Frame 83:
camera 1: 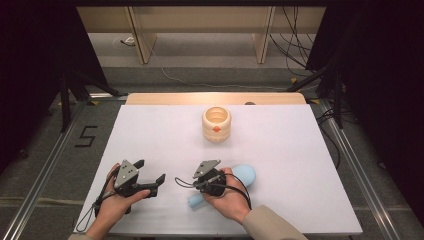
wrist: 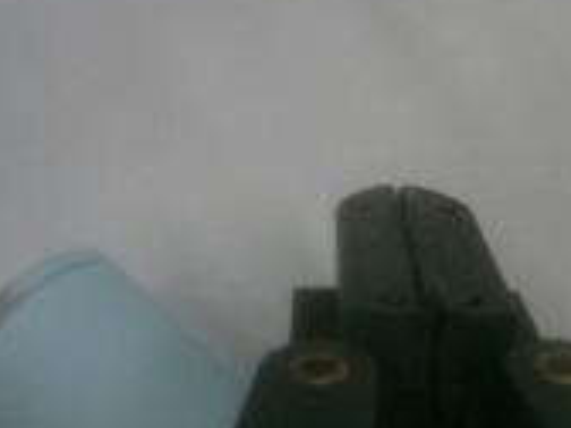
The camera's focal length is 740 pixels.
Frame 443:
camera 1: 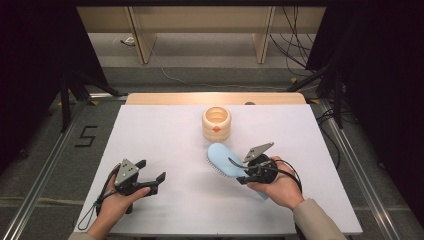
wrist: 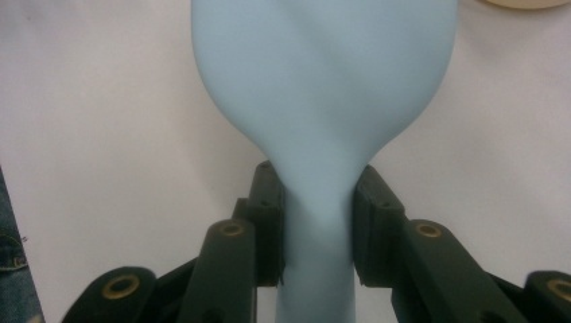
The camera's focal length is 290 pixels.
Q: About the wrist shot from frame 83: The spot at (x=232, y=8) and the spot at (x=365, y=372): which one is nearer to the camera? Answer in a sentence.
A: Of the spot at (x=232, y=8) and the spot at (x=365, y=372), nearest the camera position is the spot at (x=365, y=372).
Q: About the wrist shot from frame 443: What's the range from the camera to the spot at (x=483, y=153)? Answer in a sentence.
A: From the look of it, the spot at (x=483, y=153) is 164 mm from the camera.
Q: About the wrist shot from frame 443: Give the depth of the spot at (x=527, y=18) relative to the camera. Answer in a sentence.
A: From the lens, the spot at (x=527, y=18) is about 188 mm away.
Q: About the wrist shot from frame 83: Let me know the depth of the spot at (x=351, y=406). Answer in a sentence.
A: Relative to the camera, the spot at (x=351, y=406) sits at a depth of 65 mm.
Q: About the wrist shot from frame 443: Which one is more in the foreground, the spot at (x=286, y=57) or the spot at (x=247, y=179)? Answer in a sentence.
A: Measured from the camera, the closer of the spot at (x=286, y=57) and the spot at (x=247, y=179) is the spot at (x=286, y=57).
